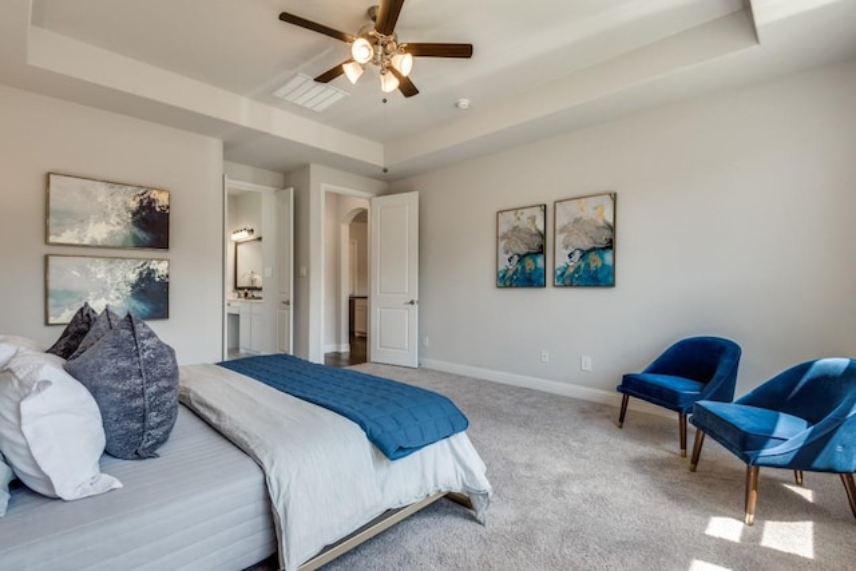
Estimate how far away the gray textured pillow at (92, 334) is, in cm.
171.2
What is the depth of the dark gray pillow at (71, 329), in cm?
194.2
